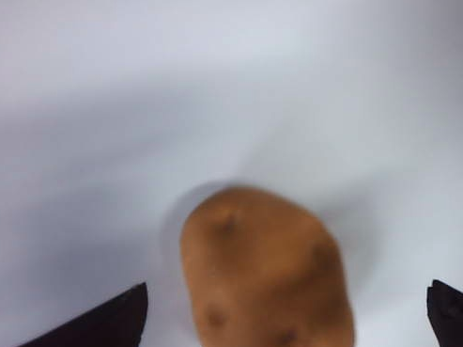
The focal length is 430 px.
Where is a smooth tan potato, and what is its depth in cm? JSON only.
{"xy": [264, 299], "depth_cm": 15.8}
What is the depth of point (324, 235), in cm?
18.1
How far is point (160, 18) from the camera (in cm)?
22.9
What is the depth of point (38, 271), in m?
0.20
